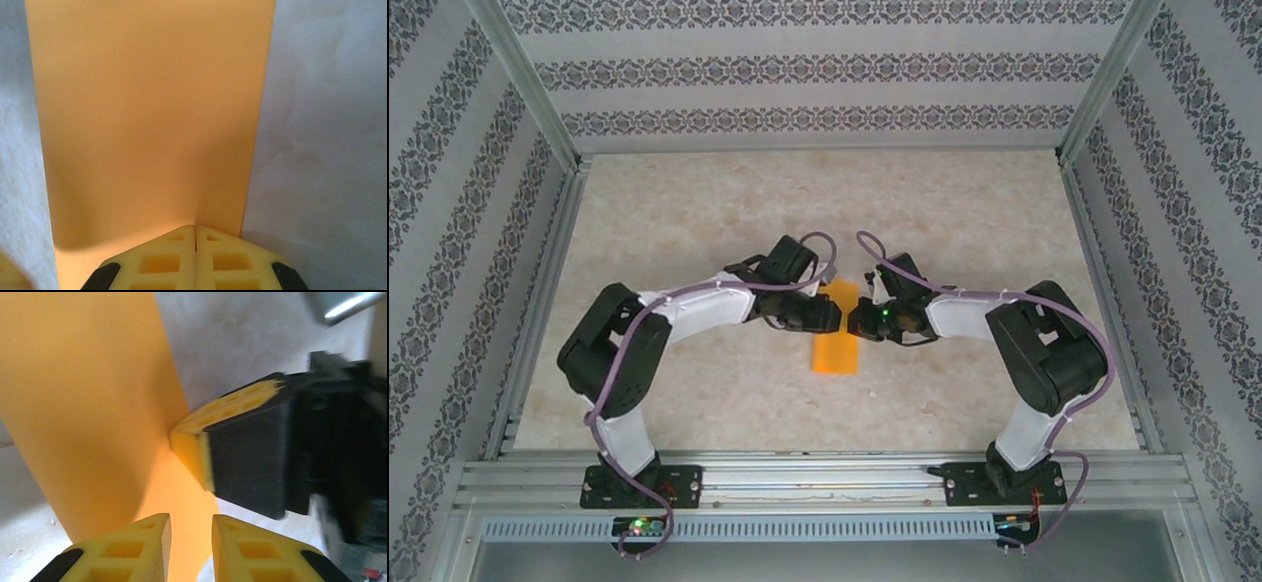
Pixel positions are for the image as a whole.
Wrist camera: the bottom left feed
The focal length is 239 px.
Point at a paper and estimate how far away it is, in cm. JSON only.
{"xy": [91, 412], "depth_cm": 11.4}
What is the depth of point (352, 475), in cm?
7.9
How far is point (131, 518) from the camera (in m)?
0.133
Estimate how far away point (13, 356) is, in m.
0.095
